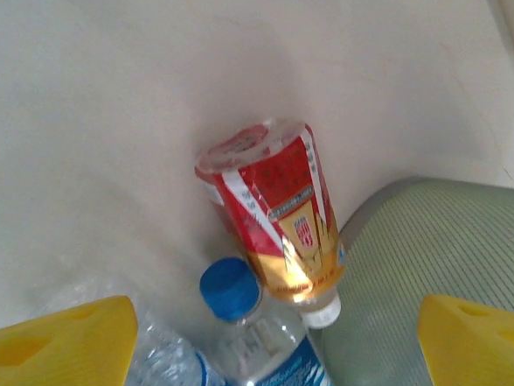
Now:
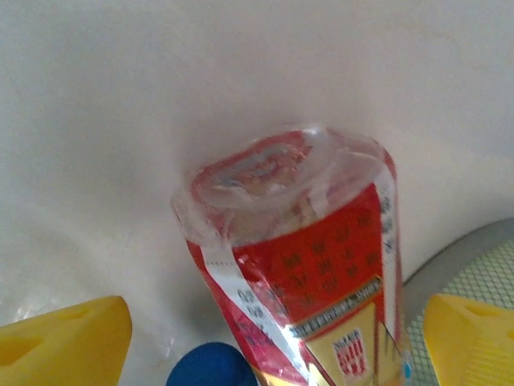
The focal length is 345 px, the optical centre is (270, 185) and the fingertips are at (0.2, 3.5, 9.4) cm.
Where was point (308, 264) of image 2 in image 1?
[274, 176]
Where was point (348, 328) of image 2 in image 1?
[299, 214]
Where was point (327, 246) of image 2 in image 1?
[281, 167]
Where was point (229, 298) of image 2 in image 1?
[237, 201]
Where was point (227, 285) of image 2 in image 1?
[236, 191]
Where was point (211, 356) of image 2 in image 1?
[224, 264]
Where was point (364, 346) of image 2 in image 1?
[310, 227]
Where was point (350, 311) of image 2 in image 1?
[298, 204]
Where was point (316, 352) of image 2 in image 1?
[284, 228]
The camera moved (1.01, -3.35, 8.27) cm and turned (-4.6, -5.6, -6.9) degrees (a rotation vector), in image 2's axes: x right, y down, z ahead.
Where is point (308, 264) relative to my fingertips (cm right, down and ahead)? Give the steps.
Match in image 1: (274, 176)
Lens distortion: small
Without the rotation = (274, 176) rotated by (4.6, 5.6, 6.9) degrees = (311, 151)
Shift in y = 151 - 264 = -113 px
Pixels from centre = 151 - 185 = -34 px
Depth = (focal length * move down - pixels from centre * move ahead) / shift = (345 * (-3.35) - (-34) * 8.27) / (-113) = (-1155.75 - (-281.18)) / (-113) = -874.57 / (-113) = 7.7 cm
Right of the camera = (x - centre x) * depth / focal length = (308 - 270) * 7.7 / 345 = 0.8 cm
Down from the camera = (y - centre y) * depth / focal length = (264 - 185) * 7.7 / 345 = 1.8 cm
From the fingertips = (right, down, depth) - fingertips = (0.8, 1.8, 7.7) - (0.2, 3.5, 9.4) = (0.6, -1.7, -1.7) cm
Would closing now pinch that exact spot? no
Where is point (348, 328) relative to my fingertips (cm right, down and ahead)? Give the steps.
Match in image 1: (299, 214)
Lens distortion: small
Without the rotation = (299, 214) rotated by (4.6, 5.6, 6.9) degrees = (331, 192)
Shift in y = 192 - 328 = -136 px
Pixels from centre = 192 - 185 = 7 px
Depth = (focal length * move down - pixels from centre * move ahead) / shift = (345 * (-3.35) - 7 * 8.27) / (-136) = (-1155.75 - 57.89) / (-136) = -1213.64 / (-136) = 8.9 cm
Right of the camera = (x - centre x) * depth / focal length = (348 - 270) * 8.9 / 345 = 2.0 cm
Down from the camera = (y - centre y) * depth / focal length = (328 - 185) * 8.9 / 345 = 3.7 cm
From the fingertips = (right, down, depth) - fingertips = (2.0, 3.7, 8.9) - (0.2, 3.5, 9.4) = (1.8, 0.2, -0.5) cm
Would closing now pinch that exact spot? yes
